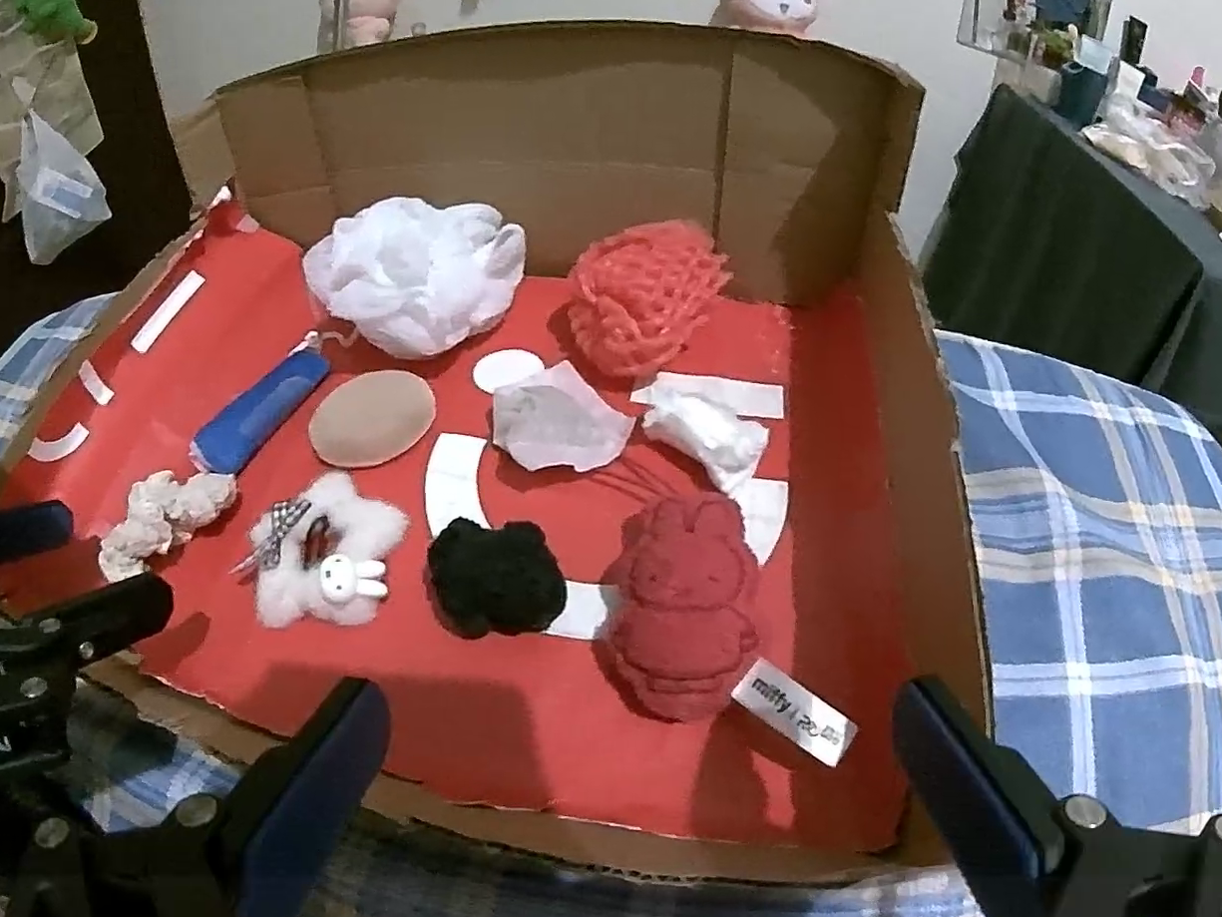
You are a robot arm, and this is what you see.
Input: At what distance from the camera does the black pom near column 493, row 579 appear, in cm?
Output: About 17.1 centimeters
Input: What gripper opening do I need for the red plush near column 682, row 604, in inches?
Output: About 1.6 inches
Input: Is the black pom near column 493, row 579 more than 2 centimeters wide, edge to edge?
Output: Yep
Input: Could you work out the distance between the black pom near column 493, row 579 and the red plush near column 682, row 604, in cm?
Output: About 5.4 centimeters
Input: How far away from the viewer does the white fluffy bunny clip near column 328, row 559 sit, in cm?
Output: About 17.9 centimeters
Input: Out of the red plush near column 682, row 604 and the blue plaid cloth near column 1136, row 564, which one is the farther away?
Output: The blue plaid cloth
